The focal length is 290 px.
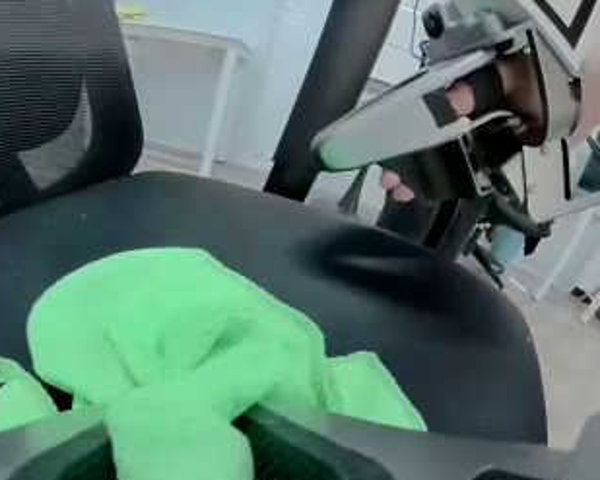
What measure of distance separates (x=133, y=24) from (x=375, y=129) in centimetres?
161.1

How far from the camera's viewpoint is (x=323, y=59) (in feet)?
0.90

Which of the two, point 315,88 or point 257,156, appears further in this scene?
point 257,156

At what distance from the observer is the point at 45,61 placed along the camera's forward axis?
21.3 centimetres

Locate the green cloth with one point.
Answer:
[177, 344]

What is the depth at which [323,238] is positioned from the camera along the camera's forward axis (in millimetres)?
257

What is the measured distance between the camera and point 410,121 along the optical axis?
0.15 metres

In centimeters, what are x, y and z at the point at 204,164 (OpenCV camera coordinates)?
(-52.8, -44.8, 161.0)

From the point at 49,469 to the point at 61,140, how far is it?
1.176 feet

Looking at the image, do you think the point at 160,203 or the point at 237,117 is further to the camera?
the point at 237,117

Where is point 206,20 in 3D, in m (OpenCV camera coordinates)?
(-0.505, -1.463, 1.631)

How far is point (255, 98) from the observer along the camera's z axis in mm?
1888

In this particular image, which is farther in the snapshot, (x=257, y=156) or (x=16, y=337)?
(x=257, y=156)

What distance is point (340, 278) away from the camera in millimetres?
210

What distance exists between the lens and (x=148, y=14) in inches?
61.18

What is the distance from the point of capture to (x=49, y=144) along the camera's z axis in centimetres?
24.9

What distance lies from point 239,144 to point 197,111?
378 mm

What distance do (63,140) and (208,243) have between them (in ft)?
0.81
